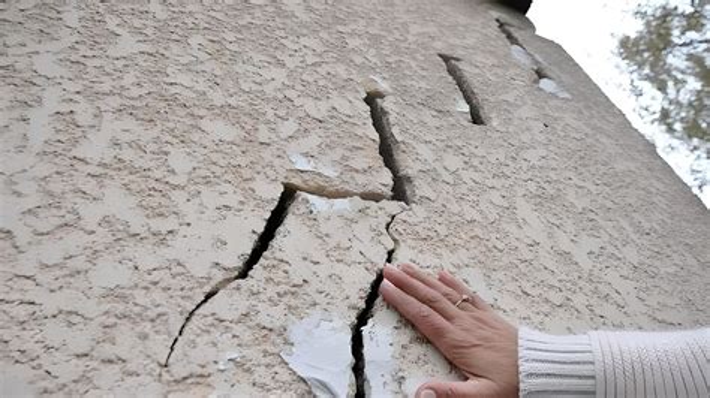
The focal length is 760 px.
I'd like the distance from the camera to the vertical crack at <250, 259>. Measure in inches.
29.2 in

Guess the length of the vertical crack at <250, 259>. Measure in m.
0.230 m

